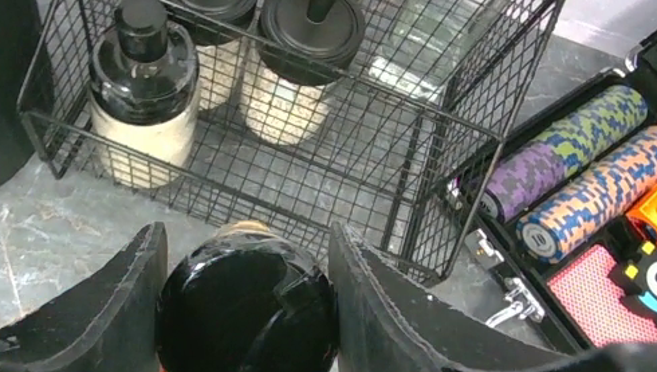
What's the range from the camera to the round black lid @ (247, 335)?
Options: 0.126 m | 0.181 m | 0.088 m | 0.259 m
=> 0.126 m
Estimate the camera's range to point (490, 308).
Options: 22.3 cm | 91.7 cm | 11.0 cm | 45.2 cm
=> 45.2 cm
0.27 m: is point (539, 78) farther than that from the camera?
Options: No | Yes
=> Yes
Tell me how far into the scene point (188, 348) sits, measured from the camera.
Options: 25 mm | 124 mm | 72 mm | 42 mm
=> 124 mm
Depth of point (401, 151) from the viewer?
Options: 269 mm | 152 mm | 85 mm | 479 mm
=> 479 mm
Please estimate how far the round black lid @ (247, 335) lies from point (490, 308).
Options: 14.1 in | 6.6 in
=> 14.1 in
